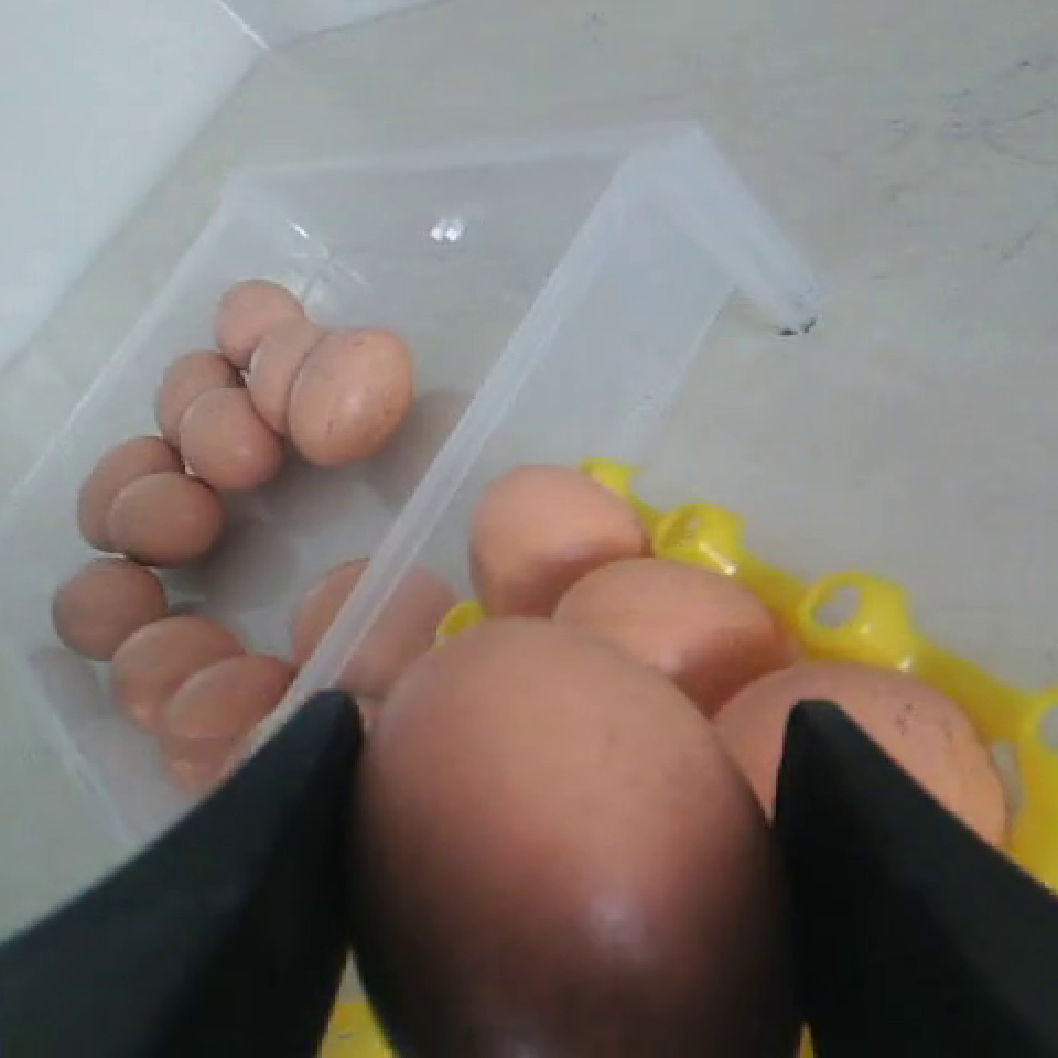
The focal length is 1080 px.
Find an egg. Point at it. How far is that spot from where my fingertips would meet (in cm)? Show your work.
Where the fingertips would meet: at (578, 773), depth ≈ 12.0 cm
Egg: at (569, 876), depth ≈ 9.0 cm
Ahead = object depth - fingertip depth = 9.0 - 12.0 = -3.0 cm
Right of the fingertips ≈ -0.1 cm
Down from the fingertips ≈ 0.0 cm
Distance = √(ahead² + right² + down²) = √((-3.0)² + (-0.1)² + 0.0²) = 3.0 cm
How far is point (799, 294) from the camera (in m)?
0.322
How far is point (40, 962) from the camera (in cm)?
6.9
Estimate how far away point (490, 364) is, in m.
0.427
